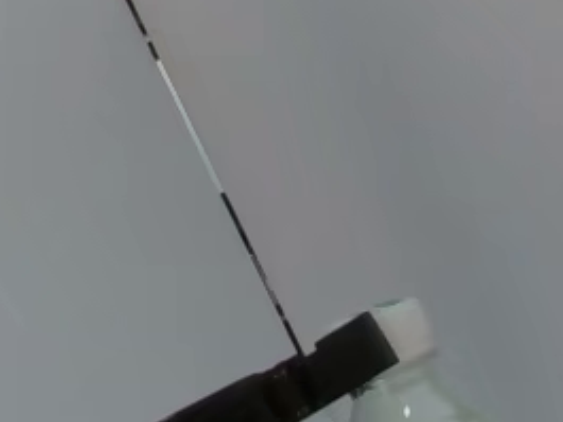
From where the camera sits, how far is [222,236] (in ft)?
3.361

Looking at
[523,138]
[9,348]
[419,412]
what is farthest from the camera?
[9,348]

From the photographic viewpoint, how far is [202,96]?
1.006 meters

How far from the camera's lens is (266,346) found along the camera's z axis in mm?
1022

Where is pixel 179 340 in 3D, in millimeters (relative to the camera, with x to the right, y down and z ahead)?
(-80, 101, 997)

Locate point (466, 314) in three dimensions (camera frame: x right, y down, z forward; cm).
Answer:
(12.2, 6.9, 84.6)

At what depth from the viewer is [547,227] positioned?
760mm

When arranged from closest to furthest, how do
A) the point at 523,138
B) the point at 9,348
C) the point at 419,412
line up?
the point at 419,412 → the point at 523,138 → the point at 9,348

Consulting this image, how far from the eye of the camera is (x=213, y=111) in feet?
3.289

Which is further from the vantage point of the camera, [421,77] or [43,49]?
[43,49]

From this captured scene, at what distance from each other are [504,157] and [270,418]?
16.17 inches

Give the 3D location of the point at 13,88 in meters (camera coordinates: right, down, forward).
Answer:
(-0.202, -0.093, 0.982)

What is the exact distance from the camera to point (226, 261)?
1022mm

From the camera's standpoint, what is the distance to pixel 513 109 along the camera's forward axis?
0.750m

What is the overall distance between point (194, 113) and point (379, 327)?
657 millimetres

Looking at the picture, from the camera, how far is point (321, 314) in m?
0.983

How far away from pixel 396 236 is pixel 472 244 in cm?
7.3

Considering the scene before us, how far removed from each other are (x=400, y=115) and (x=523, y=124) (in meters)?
0.104

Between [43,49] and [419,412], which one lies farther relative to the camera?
[43,49]

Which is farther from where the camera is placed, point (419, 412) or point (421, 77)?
point (421, 77)

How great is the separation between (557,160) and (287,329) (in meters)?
0.355

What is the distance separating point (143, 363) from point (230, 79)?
22.7cm

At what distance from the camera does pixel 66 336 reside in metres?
0.964
